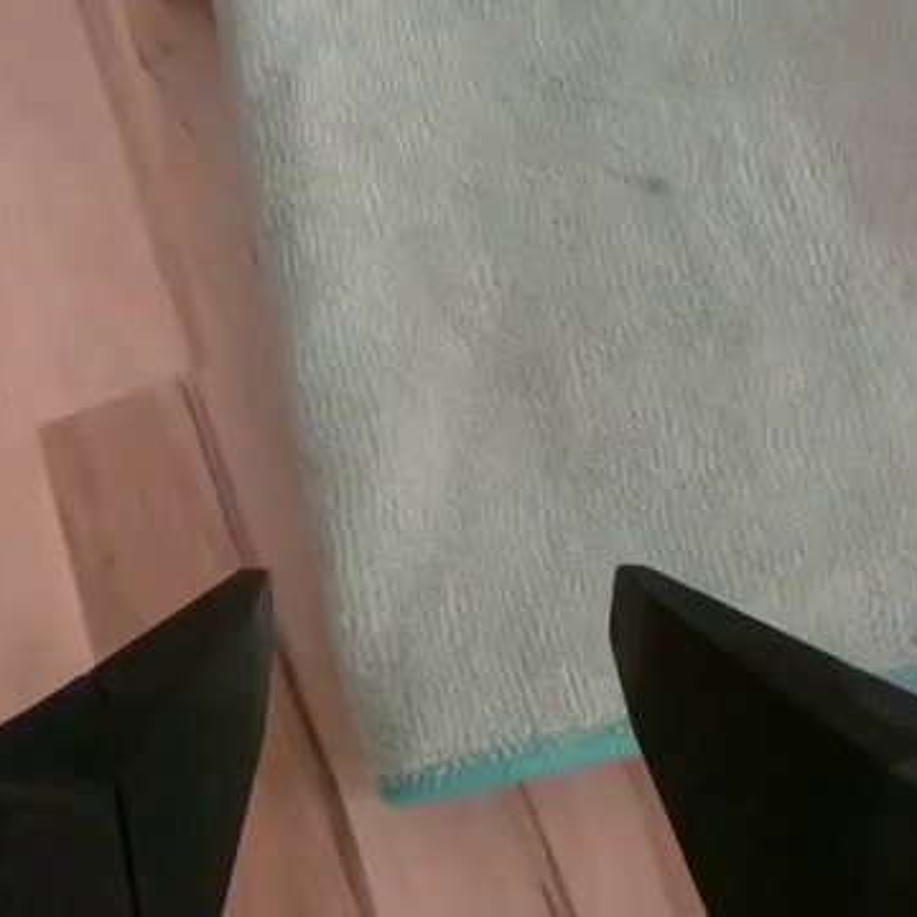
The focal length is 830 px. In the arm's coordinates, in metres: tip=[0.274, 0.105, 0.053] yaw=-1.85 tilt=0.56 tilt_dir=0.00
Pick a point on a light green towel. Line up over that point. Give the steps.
Light green towel: at (724, 253)
Where the gripper would land: (476, 603)
Offset right in the image ≈ 0.054 m
Offset up in the image ≈ 0.073 m
Image right, in the arm's axes = (cos(yaw), sin(yaw)) = (cos(-1.85), sin(-1.85)) = (-0.276, -0.961)
Image up, in the arm's axes = (-sin(yaw), cos(yaw)) = (0.961, -0.276)
Move = offset right × image right + offset up × image up = 0.054 × (-0.276, -0.961) + 0.073 × (0.961, -0.276) = (0.055, -0.072) m
Target = tip + move = (0.274, 0.105) + (0.055, -0.072) = (0.329, 0.033) m
Length of the move = √(0.055² + (-0.072)²) = 0.091 m
Lined up before the move (within 0.02 m)? 0.091 ≥ 0.02, so no
